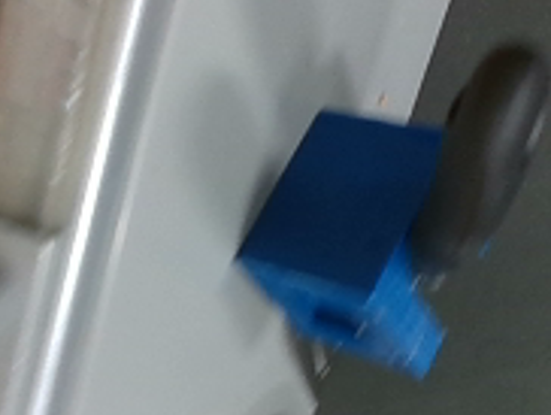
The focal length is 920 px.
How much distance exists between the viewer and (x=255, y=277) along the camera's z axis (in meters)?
0.230

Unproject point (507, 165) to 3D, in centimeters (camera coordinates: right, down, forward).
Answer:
(3.9, -0.7, 15.7)

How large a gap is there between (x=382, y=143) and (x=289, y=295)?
0.144 ft

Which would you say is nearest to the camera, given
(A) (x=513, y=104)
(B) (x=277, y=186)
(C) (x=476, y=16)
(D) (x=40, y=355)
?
(A) (x=513, y=104)

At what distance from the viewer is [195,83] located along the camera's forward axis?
0.591 ft

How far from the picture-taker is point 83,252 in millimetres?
170

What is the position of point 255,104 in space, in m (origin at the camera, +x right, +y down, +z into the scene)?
(-0.004, -0.023, 0.207)

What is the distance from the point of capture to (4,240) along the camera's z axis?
16.7cm

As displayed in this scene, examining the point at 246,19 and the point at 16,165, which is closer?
the point at 16,165

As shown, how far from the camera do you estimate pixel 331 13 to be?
22.9 centimetres

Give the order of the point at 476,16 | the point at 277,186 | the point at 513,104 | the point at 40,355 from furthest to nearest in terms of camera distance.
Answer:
the point at 476,16 > the point at 277,186 > the point at 40,355 > the point at 513,104

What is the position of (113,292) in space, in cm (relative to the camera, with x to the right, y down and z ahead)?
(-3.2, 1.7, 18.0)

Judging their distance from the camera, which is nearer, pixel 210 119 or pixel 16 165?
pixel 16 165

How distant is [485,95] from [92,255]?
76 mm

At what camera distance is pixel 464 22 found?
1.551 ft

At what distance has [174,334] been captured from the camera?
0.211m

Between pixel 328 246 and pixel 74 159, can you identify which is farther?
pixel 328 246

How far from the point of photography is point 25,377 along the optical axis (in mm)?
173

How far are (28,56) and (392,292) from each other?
9.8 cm

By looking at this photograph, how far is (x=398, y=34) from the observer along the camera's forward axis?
0.924 feet

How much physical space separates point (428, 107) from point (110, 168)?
33.8cm

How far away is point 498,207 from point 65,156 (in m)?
0.078

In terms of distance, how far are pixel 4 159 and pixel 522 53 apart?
0.296ft
